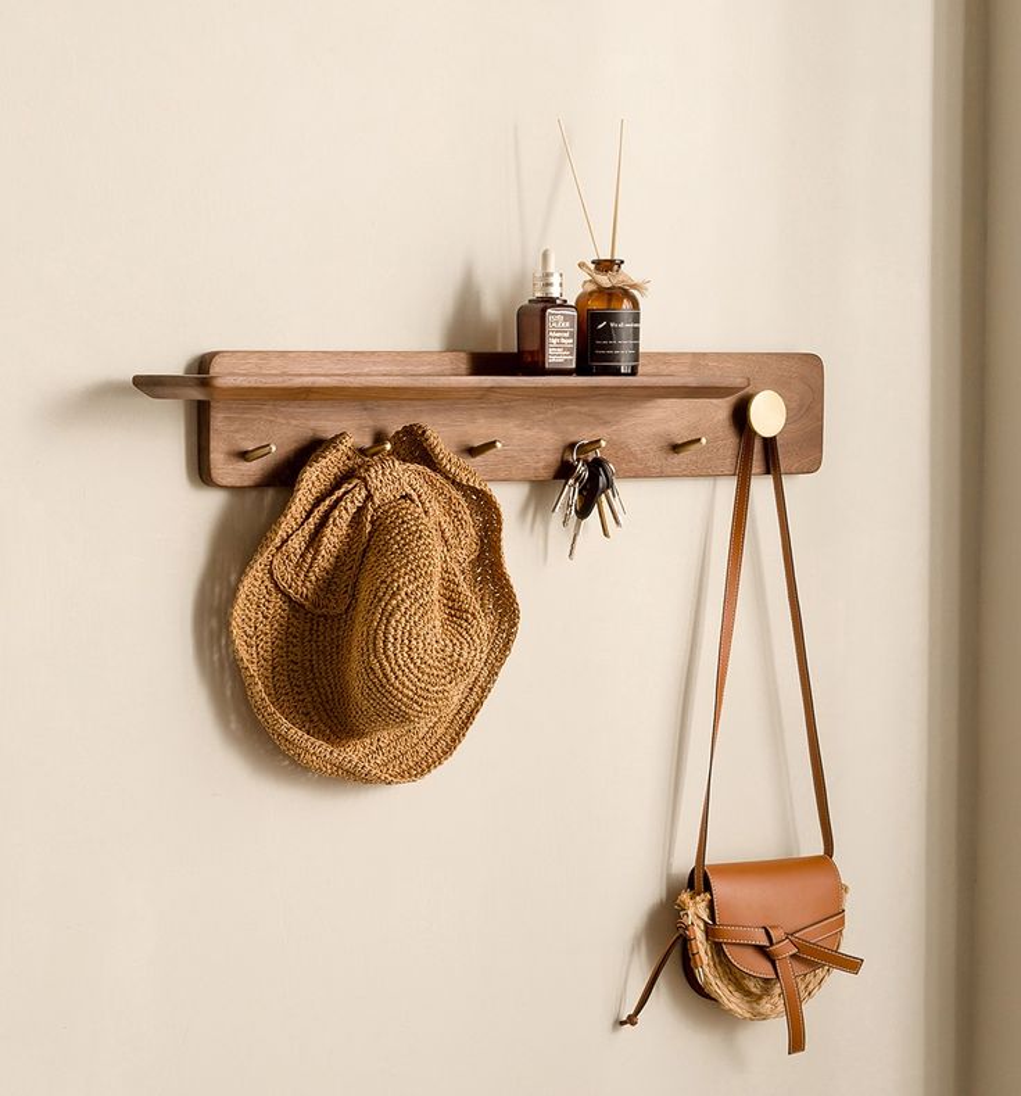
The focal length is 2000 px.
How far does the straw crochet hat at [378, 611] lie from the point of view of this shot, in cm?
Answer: around 174.8 cm
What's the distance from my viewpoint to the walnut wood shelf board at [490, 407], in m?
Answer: around 1.875 m
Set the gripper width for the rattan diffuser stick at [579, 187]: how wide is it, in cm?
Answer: around 0.3 cm
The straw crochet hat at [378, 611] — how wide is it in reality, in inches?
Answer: around 9.9 in
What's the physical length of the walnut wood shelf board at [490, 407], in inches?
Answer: around 24.9 in
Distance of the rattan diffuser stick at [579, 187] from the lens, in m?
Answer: around 1.908 m
